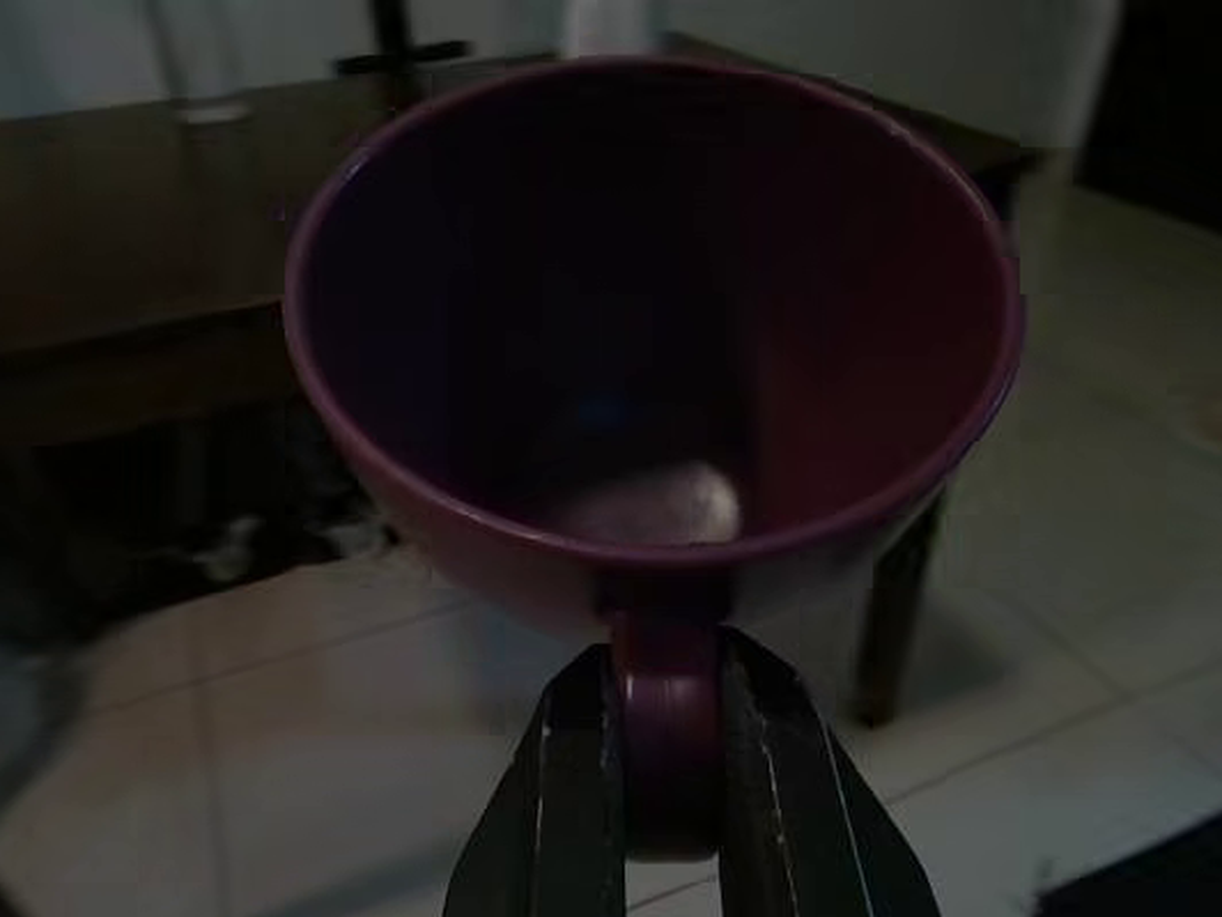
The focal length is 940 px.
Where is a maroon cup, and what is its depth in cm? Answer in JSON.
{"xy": [653, 334], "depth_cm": 15.1}
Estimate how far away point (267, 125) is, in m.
0.891
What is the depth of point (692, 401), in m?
0.159
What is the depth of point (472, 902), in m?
0.076
